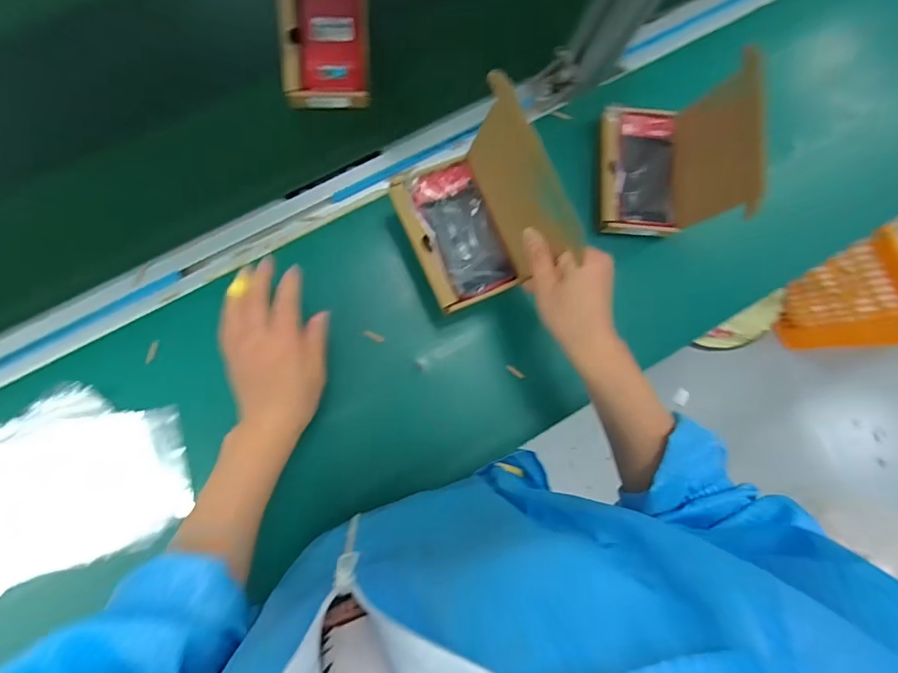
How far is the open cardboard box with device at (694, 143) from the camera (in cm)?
48.1
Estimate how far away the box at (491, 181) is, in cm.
40.6
